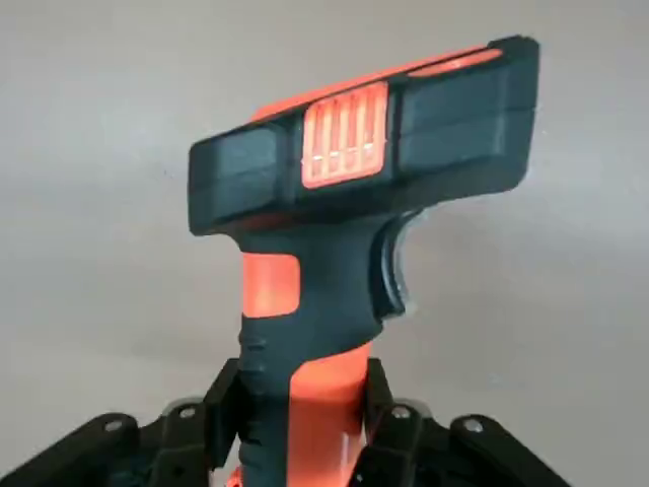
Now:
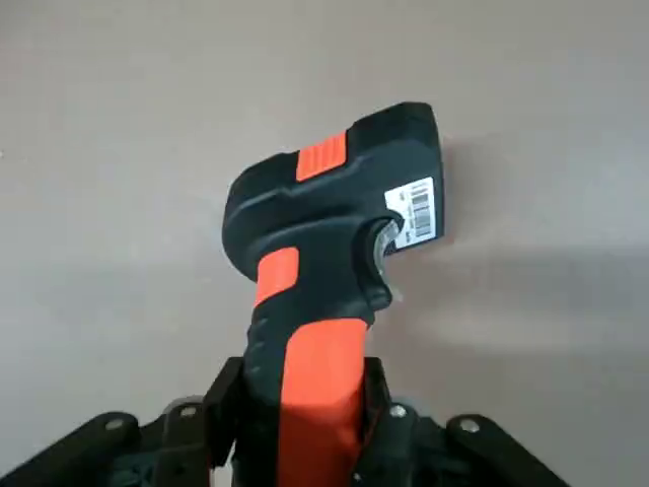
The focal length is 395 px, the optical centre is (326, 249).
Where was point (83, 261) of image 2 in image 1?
[10, 189]
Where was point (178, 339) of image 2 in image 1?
[79, 248]
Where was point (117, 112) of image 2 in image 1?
[41, 90]
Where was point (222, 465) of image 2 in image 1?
on the gripper
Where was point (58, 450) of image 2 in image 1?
on the gripper
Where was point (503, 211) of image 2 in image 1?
hidden
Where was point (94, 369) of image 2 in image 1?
[16, 262]
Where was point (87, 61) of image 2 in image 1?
[17, 47]
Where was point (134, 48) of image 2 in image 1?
[56, 47]
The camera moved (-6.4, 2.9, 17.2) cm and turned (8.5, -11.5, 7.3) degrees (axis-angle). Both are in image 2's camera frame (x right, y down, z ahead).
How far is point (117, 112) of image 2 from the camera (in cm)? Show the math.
Same point in image 1: (41, 90)
Lens distortion: small
Corrected for the turn = (41, 90) rotated by (-8.5, 11.5, -7.3) degrees = (144, 195)
Shift in y = 195 − 112 = 83 px
Pixels from centre = 195 − 249 = -54 px
Depth = (focal length × move down − pixels from centre × move ahead) / shift = (395 × 2.9 − (-54) × 17.2) / 83 = (1145.5 − (-928.8)) / 83 = 2074.3 / 83 = 25.0 cm
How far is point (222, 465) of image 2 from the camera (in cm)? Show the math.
Same point in image 1: it moves with the camera, so can't triangulate
Estimated depth ≈ 11.7 cm
